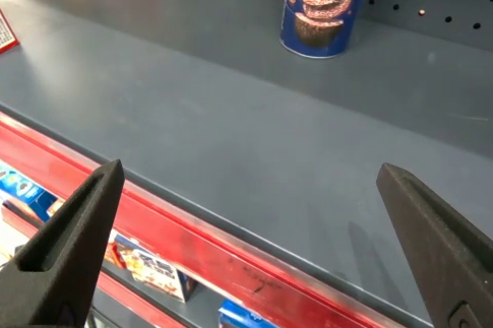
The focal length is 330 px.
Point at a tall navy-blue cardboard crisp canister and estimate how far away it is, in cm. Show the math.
Position in the image: (317, 19)
Edge pixels: (282, 28), (351, 28)
Apparent span = 351 − 282 = 69 px
Real span ≈ 6.1 cm
Depth = focal length × real span / apparent span = 330 × 6.1 / 69 = 29.2 cm
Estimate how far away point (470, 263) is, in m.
0.08
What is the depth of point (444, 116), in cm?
25.7
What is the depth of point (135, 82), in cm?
28.2
